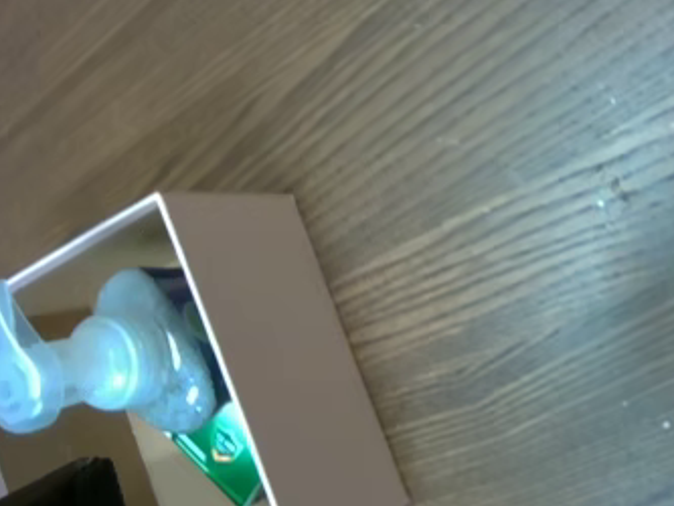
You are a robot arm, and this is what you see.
I'd like the distance from the camera to point column 490, row 298.
Answer:
331 millimetres.
How far do you reckon point column 419, row 120 is from point column 464, row 434?
Answer:
168 millimetres.
What's the camera depth reading for point column 332, row 286?
Answer:
378 millimetres.
Do you think point column 464, row 434 or point column 626, row 175 is closer to the camera?
Answer:
Point column 626, row 175.
Work out how far point column 304, row 430 is from the camera's viewpoint.
Answer:
310 millimetres.
How far away from the viewer does point column 529, row 403 sit?
Answer:
323 millimetres.
